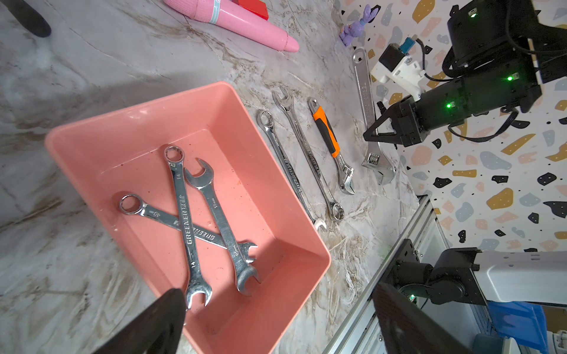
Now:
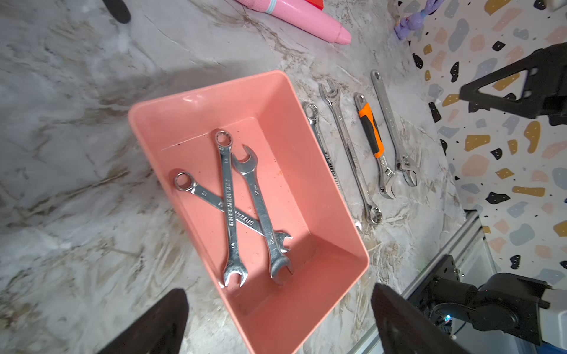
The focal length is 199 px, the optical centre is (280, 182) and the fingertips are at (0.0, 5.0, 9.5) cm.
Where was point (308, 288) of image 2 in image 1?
[276, 295]
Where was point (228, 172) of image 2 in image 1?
[182, 188]
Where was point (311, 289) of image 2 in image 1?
[279, 295]
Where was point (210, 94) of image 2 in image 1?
[153, 109]
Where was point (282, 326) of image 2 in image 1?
[252, 338]
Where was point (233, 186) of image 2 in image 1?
[188, 202]
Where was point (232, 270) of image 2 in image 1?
[194, 291]
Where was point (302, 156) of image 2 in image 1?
[257, 165]
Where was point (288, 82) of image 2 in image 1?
[233, 93]
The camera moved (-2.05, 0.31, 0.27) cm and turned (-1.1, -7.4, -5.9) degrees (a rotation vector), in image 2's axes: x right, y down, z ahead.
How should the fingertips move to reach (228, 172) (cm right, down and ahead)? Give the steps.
Match in image 1: (182, 188)
Lens distortion: small
Without the rotation = (182, 188) rotated by (1.1, 7.4, 5.9) degrees = (212, 176)
Disparity in x = 212 - 228 = -16 px
Pixels from centre = 212 - 280 = -68 px
Depth = (focal length * move right - pixels from centre * move ahead) / disparity = (199 * (-2.05) - (-68) * 0.27) / (-16) = (-407.95 - (-18.36)) / (-16) = -389.59 / (-16) = 24.3 cm
Right of the camera = (x - centre x) * depth / focal length = (228 - 280) * 24.3 / 199 = -6.3 cm
Down from the camera = (y - centre y) * depth / focal length = (172 - 182) * 24.3 / 199 = -1.2 cm
From the fingertips = (right, down, depth) - fingertips = (-6.3, -1.2, 24.3) - (0.0, 5.0, 9.5) = (-6.3, -6.2, 14.8) cm
Between the fingers? no
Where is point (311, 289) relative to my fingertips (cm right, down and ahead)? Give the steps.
Match in image 1: (279, 295)
Lens distortion: small
Without the rotation = (279, 295) rotated by (1.1, 7.4, 5.9) degrees = (293, 291)
Disparity in x = 293 - 311 = -18 px
Pixels from centre = 293 - 280 = 13 px
Depth = (focal length * move right - pixels from centre * move ahead) / disparity = (199 * (-2.05) - 13 * 0.27) / (-18) = (-407.95 - 3.51) / (-18) = -411.46 / (-18) = 22.9 cm
Right of the camera ≈ 3.5 cm
Down from the camera ≈ 11.5 cm
From the fingertips = (right, down, depth) - fingertips = (3.5, 11.5, 22.9) - (0.0, 5.0, 9.5) = (3.5, 6.5, 13.4) cm
Between the fingers? no
